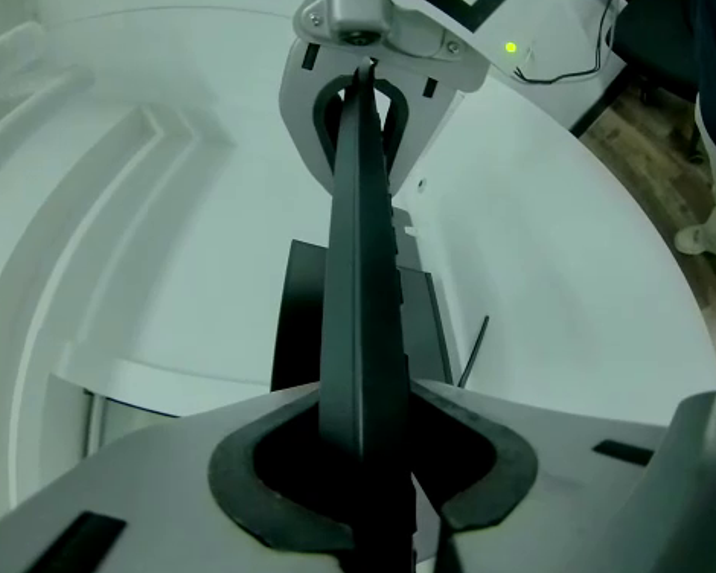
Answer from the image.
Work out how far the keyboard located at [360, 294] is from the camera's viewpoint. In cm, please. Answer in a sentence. It's 8.2cm away.
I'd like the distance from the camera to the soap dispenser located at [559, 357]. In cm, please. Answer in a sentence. There isn't a soap dispenser in this view.
